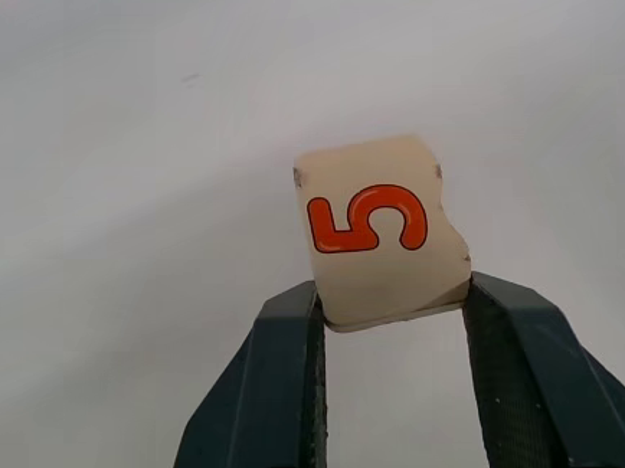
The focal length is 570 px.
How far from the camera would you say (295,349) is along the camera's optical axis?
0.07 m

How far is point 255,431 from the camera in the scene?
0.206 feet

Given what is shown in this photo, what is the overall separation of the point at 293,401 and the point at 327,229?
4.0 centimetres

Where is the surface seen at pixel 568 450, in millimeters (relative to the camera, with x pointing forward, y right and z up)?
(57, 27, -23)

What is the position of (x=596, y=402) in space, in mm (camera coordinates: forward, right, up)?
(61, 32, -19)

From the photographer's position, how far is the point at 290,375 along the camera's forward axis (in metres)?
0.07

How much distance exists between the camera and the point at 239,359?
0.07 meters

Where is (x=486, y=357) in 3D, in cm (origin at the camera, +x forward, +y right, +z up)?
(8.3, 2.6, -1.9)

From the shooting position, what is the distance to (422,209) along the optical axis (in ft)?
0.33

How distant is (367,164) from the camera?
10.5cm

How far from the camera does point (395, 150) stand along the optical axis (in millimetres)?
105

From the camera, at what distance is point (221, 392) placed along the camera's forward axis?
68mm

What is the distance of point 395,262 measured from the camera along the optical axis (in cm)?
9.6

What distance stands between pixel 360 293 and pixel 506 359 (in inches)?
1.11
